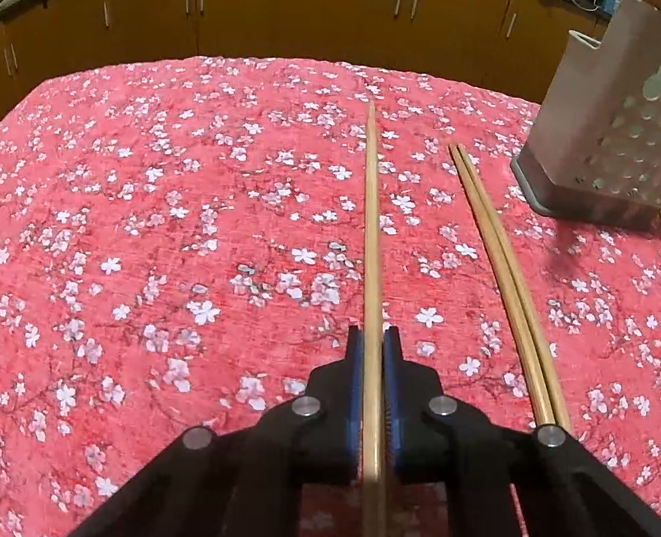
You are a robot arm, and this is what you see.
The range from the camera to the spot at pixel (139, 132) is 21 cm.
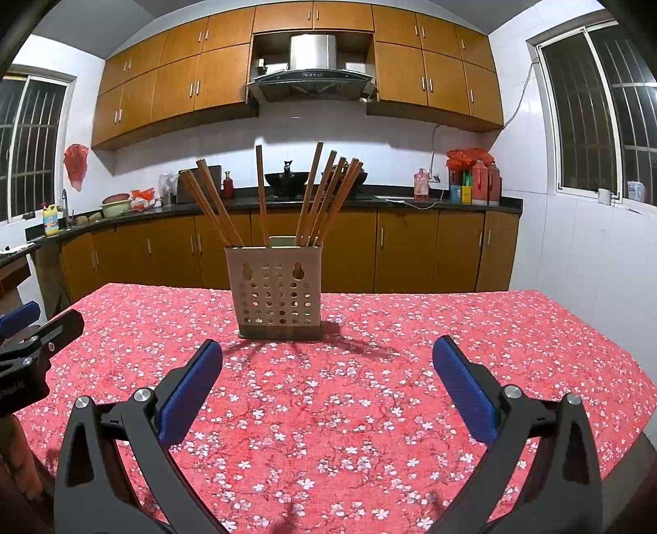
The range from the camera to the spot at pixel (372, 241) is 153 cm.
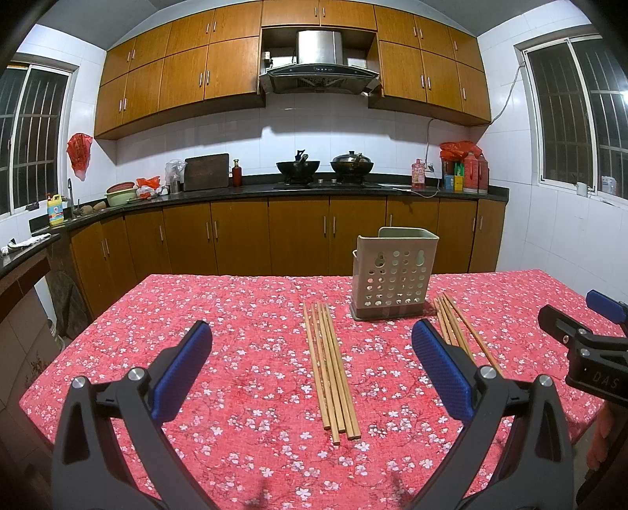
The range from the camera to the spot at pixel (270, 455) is 17 cm.
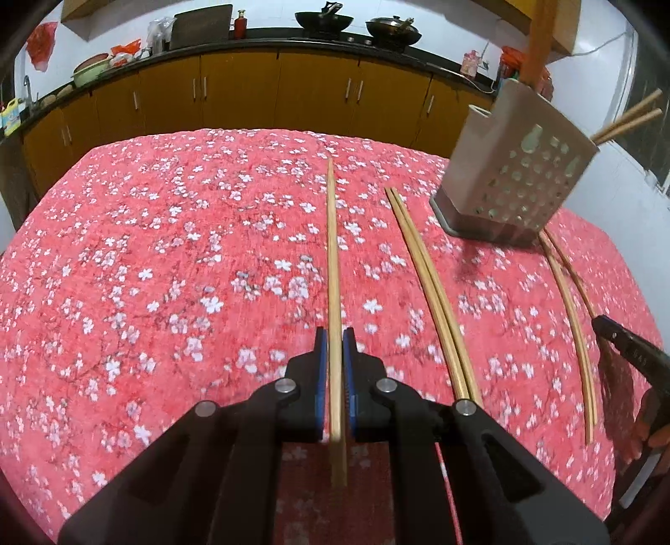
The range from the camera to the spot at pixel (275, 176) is 22 cm.
